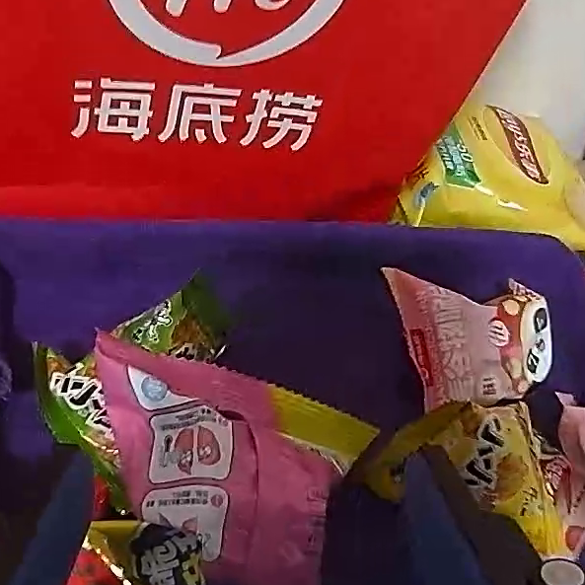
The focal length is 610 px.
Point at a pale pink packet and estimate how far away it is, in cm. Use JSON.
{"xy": [207, 459], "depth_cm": 15.7}
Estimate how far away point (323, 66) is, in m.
0.213
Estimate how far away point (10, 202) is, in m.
0.233
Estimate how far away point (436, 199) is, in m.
0.314
